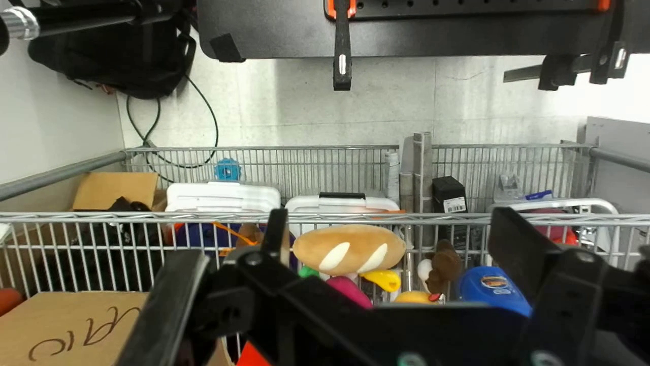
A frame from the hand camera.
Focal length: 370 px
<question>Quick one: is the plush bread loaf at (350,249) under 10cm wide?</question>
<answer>yes</answer>
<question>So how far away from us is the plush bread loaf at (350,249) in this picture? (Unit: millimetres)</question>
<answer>The camera is 448mm from the plush bread loaf at (350,249).</answer>
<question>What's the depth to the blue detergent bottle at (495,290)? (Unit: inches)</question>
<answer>I'd estimate 17in.</answer>
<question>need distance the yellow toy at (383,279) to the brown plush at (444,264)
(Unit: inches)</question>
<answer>roughly 3in</answer>
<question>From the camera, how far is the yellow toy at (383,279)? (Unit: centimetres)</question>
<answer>Maybe 50cm.</answer>
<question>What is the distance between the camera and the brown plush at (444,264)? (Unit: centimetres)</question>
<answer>46cm, roughly.</answer>
